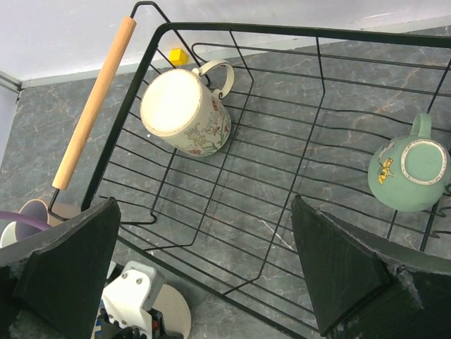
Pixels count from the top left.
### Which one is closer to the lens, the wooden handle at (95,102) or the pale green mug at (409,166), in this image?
pale green mug

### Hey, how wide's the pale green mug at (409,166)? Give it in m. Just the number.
0.088

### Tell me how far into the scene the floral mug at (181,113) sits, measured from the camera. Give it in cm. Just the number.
41.2

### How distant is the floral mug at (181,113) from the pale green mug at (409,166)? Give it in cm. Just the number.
27.6

